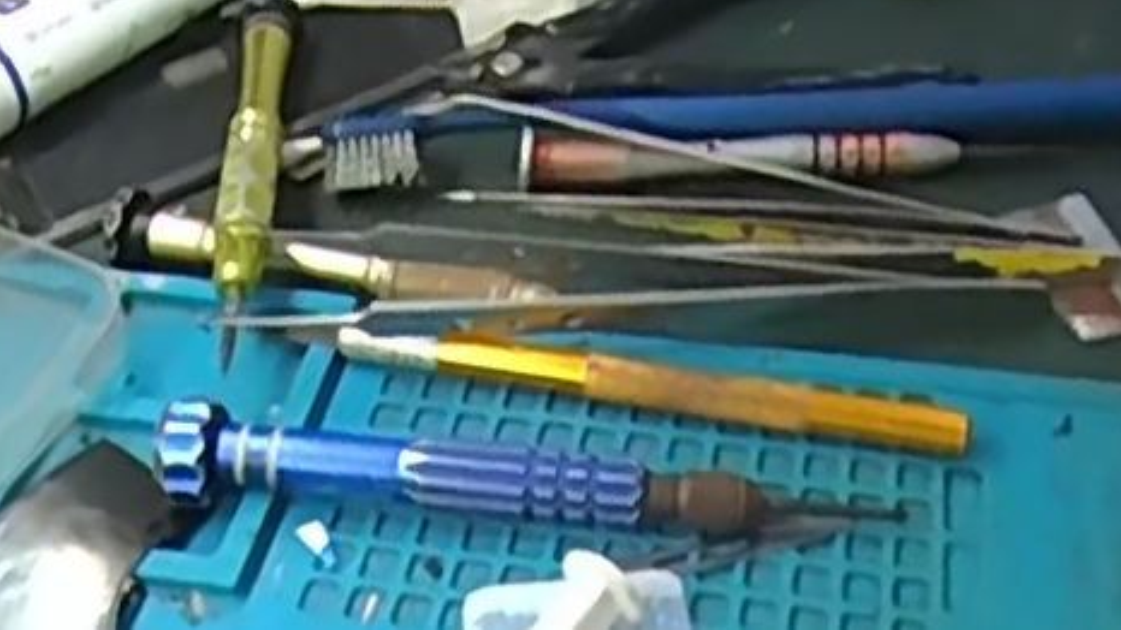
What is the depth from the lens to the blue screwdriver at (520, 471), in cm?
25.8
